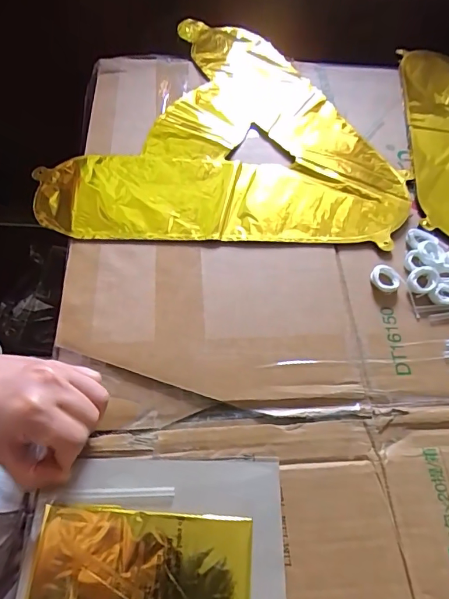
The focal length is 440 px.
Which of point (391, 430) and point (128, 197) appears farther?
point (128, 197)

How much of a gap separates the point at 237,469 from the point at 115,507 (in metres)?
0.09

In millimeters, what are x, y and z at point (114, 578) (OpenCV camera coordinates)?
(-68, 172, 271)

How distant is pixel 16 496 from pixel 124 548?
14.8cm

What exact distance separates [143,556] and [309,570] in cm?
10.7

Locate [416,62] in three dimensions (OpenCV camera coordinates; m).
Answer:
(0.275, -0.340, 0.624)

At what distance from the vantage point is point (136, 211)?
430 mm

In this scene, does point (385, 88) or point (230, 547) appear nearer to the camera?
point (230, 547)

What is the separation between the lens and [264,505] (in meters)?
0.29

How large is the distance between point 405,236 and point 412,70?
0.32 meters

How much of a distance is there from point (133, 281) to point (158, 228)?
6.2 centimetres

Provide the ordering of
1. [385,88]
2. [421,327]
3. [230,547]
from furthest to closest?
[385,88]
[421,327]
[230,547]

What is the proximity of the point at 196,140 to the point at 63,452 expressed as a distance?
0.35 m

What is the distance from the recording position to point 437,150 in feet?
1.69

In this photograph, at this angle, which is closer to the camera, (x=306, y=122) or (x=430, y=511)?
(x=430, y=511)

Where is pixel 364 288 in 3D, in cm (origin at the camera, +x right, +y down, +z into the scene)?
(12.9, -1.0, 40.4)

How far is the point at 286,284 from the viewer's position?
1.301 feet

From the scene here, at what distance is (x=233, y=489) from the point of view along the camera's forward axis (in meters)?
0.30

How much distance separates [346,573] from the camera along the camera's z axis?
0.937 feet

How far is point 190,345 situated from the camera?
359 mm

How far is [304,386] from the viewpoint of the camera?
1.146ft

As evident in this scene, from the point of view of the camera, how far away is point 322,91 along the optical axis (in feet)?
1.84

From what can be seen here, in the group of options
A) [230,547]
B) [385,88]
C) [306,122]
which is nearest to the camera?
[230,547]
